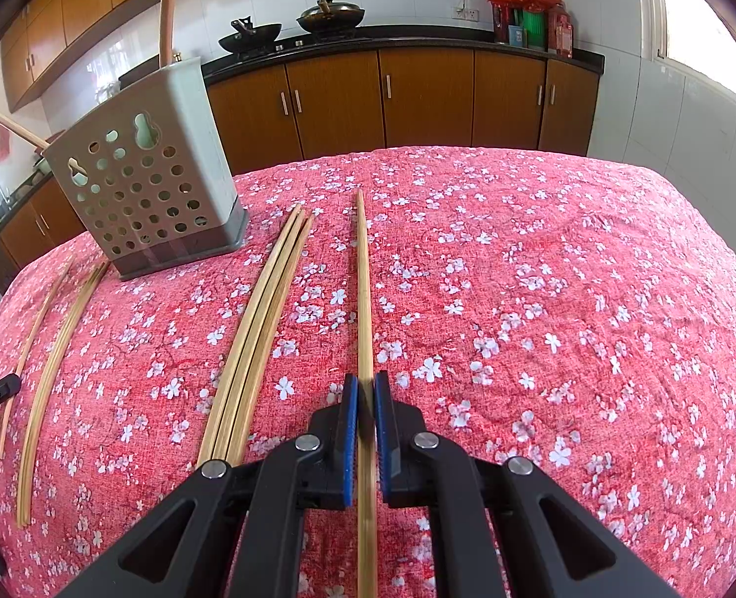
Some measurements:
Input: distance from camera to pixel column 175, row 366? In inches, please. Number only.
Output: 6
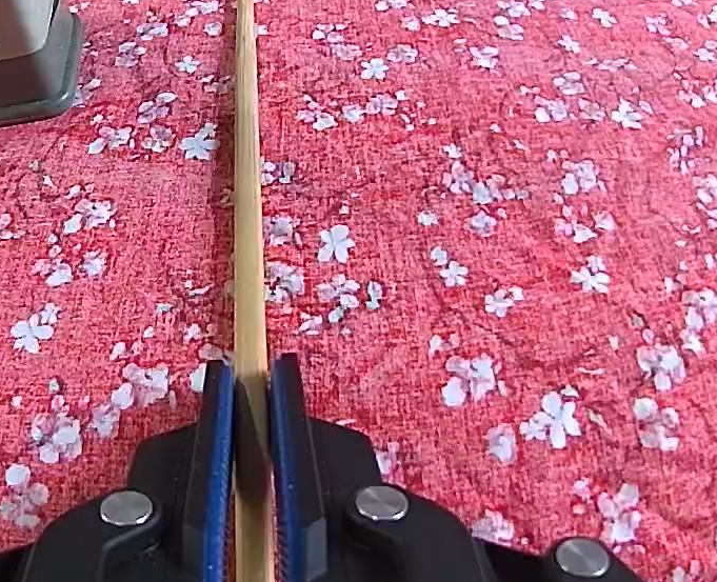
Input: distance from camera to pixel column 546, row 395? In inches, please. Number only.
Output: 5
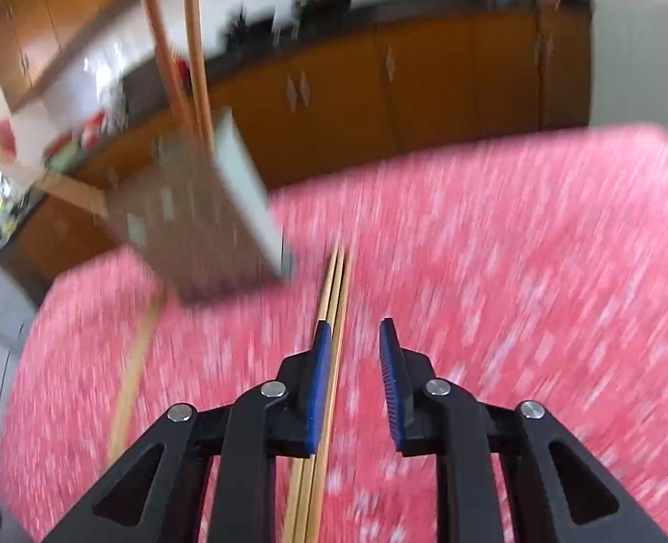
Input: distance from camera to pixel column 212, row 22? In inches, please. Number only.
Output: 51
